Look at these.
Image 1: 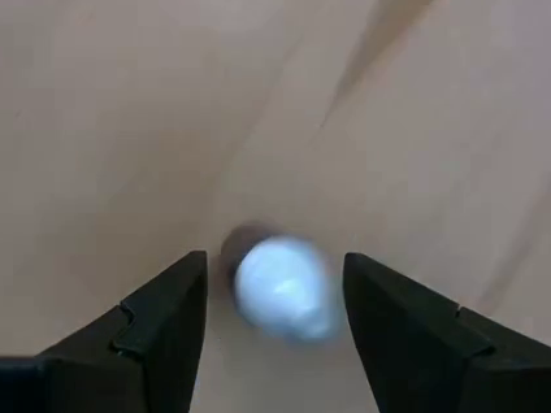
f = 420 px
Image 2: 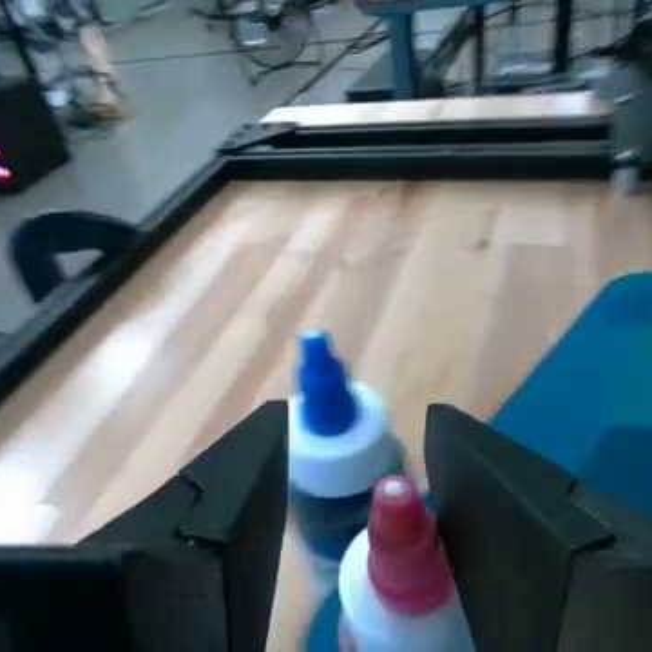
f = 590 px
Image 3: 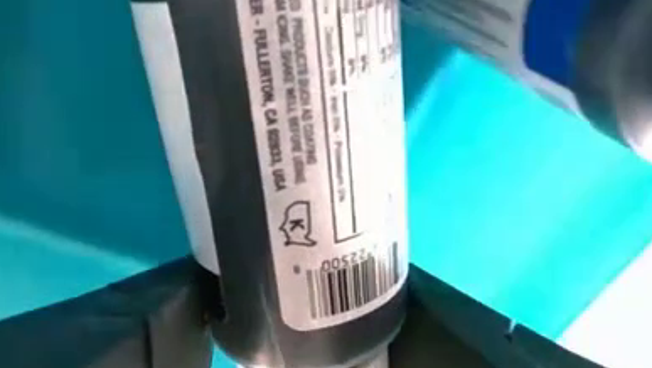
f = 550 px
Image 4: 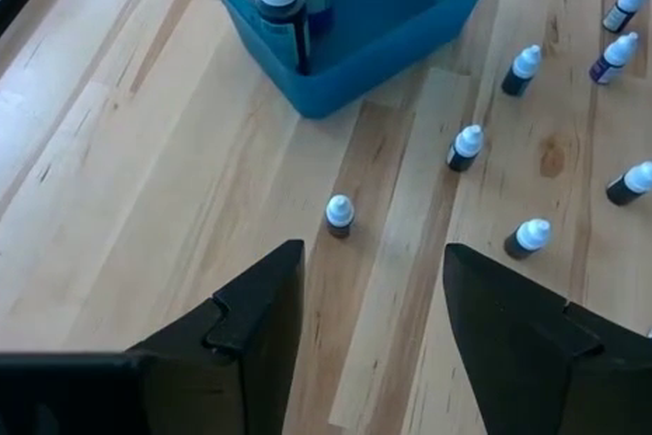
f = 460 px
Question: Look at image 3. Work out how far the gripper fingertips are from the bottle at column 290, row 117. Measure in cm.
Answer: The bottle at column 290, row 117 is 4.6 cm away.

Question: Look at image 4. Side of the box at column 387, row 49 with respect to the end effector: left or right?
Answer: Right!

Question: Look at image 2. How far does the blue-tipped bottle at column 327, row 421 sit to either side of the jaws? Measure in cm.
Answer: Looks like 0.7 cm left.

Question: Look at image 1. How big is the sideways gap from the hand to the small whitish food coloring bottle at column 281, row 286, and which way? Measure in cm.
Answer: Roughly 0.1 cm left.

